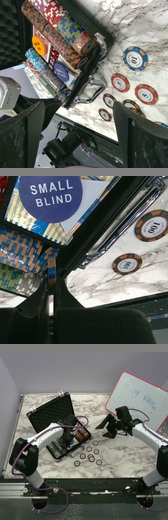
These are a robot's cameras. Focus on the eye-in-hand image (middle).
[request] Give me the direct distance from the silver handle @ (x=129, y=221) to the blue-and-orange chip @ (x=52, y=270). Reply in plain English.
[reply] The direct distance between the silver handle @ (x=129, y=221) and the blue-and-orange chip @ (x=52, y=270) works out to 0.098 m.
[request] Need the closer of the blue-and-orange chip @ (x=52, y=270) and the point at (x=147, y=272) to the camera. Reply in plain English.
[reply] Between the blue-and-orange chip @ (x=52, y=270) and the point at (x=147, y=272), the one more in the foreground is the blue-and-orange chip @ (x=52, y=270).
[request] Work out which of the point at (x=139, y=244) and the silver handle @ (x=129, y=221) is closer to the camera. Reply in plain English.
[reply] Of the point at (x=139, y=244) and the silver handle @ (x=129, y=221), the one in front from the camera's view is the silver handle @ (x=129, y=221).
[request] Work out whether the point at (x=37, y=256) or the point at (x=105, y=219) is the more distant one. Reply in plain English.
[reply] Of the point at (x=37, y=256) and the point at (x=105, y=219), the one farther from the camera is the point at (x=37, y=256).
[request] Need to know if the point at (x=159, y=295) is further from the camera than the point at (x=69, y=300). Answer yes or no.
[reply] Yes
